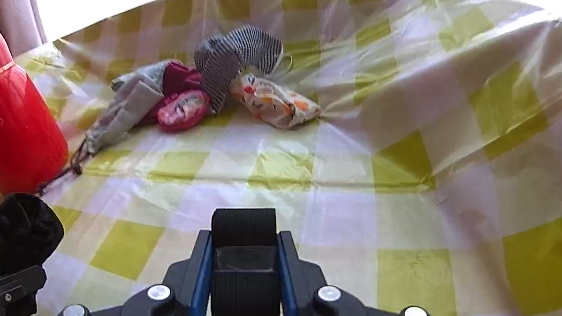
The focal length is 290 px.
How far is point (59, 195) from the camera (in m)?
0.304
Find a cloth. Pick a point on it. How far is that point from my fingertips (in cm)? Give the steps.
Where the fingertips would meet: pixel (248, 242), depth ≈ 12.9 cm
Cloth: pixel (271, 102), depth ≈ 33.3 cm
Forward = object depth - fingertip depth = 33.3 - 12.9 = 20.4 cm
Right of the fingertips ≈ 2.9 cm
Down from the fingertips ≈ -10.7 cm
Total distance = √(forward² + right² + down²) = √(20.4² + 2.9² + (-10.7)²) = 23.2 cm
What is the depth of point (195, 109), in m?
0.363
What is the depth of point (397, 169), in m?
0.236
